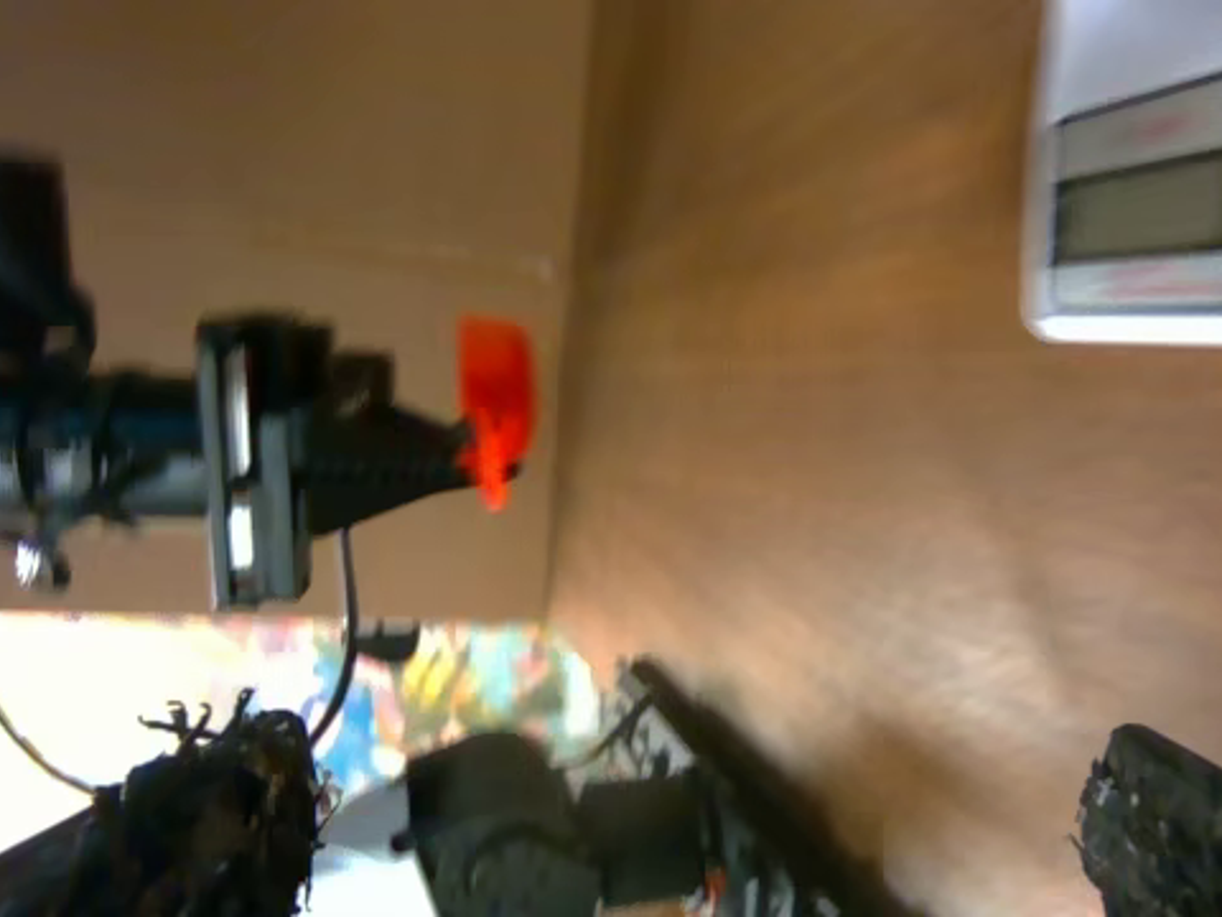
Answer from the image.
Determine the physical width of the orange-red scoop. (in metres)

0.026 meters

How long is the orange-red scoop from one end to the other? (in metres)

0.073 meters

